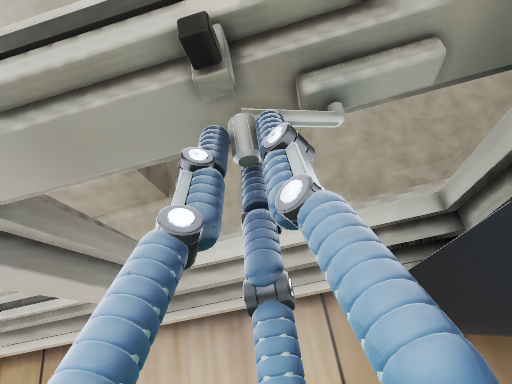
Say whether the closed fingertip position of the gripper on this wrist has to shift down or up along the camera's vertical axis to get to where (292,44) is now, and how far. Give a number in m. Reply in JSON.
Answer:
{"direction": "up", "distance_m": 0.067}

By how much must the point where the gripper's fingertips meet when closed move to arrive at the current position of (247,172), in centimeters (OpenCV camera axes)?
(0.0, 0.9, 0.7)

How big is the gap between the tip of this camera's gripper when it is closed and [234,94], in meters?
0.063

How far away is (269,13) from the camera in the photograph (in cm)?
18.0

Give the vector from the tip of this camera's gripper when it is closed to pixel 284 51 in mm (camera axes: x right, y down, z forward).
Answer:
(21, -63, 19)

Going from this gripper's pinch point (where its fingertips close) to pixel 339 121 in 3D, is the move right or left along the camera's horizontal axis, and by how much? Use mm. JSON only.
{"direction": "right", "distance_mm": 56}

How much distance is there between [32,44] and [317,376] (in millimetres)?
749

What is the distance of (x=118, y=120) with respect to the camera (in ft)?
0.696

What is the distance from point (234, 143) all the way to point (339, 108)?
7.4 centimetres

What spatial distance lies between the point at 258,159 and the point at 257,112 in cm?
3.0

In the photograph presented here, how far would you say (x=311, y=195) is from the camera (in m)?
0.090

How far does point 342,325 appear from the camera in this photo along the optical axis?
28.27 inches

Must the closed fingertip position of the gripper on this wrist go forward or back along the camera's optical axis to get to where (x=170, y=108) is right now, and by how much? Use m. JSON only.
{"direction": "forward", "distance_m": 0.044}

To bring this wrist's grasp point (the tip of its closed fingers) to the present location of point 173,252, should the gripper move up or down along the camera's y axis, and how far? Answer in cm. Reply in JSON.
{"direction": "down", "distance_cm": 3.7}

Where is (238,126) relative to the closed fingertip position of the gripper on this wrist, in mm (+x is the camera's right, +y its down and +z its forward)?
(-5, -15, 1)

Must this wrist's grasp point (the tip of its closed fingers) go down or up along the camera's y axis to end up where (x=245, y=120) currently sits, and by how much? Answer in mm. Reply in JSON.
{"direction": "up", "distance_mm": 19}

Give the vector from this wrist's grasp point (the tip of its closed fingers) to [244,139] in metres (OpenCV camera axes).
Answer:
(-0.001, -0.008, -0.003)

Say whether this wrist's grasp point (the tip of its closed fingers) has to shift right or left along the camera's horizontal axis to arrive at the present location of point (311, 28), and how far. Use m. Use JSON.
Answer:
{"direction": "right", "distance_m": 0.037}

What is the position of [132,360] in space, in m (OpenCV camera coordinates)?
(-0.026, 0.035, 0.066)

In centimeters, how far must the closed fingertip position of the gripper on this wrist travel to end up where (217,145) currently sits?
2.1
